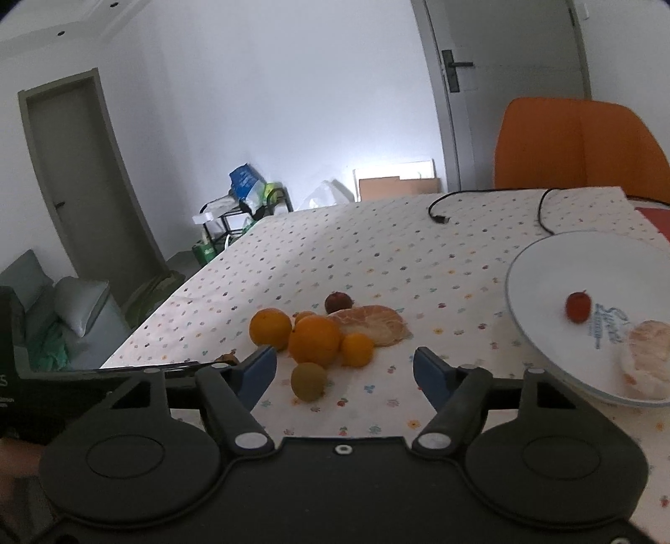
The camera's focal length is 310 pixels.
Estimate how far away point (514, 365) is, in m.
0.20
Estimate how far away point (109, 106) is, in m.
1.86
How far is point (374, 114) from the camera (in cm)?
154.3
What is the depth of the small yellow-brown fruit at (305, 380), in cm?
22.1
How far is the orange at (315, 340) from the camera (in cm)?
24.2
